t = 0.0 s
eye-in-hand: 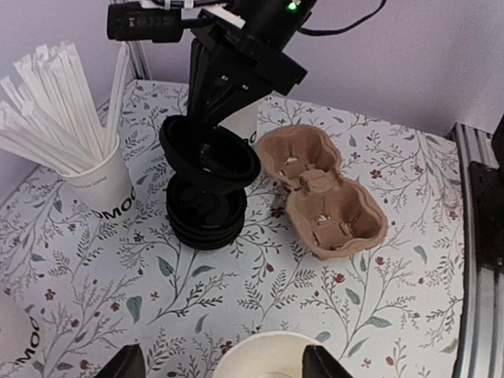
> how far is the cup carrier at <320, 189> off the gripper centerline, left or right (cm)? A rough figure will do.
Right: 11 centimetres.
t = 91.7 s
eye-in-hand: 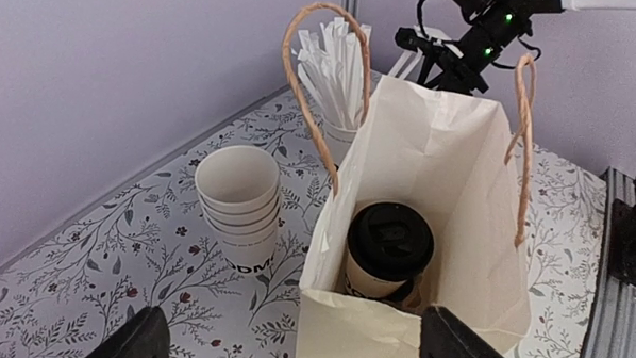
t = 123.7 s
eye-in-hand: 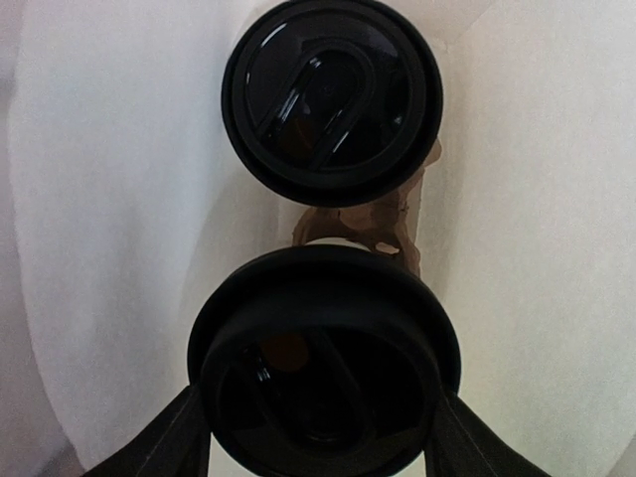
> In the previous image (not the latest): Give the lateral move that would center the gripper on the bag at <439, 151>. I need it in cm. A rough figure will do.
Right: 14 centimetres.
